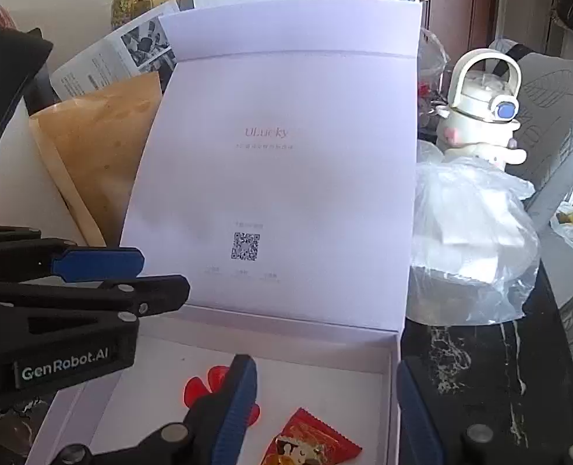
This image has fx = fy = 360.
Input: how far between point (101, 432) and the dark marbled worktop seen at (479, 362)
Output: Roughly 31.4 cm.
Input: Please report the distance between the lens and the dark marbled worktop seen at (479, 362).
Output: Roughly 24.9 cm.
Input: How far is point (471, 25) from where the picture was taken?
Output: Roughly 295.2 cm.
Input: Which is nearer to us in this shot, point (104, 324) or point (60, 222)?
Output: Point (104, 324).
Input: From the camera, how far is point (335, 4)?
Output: Roughly 24.0 cm.
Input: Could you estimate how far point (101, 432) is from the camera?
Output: Roughly 22.1 cm.
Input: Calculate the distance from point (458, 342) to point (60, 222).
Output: Roughly 37.8 cm.
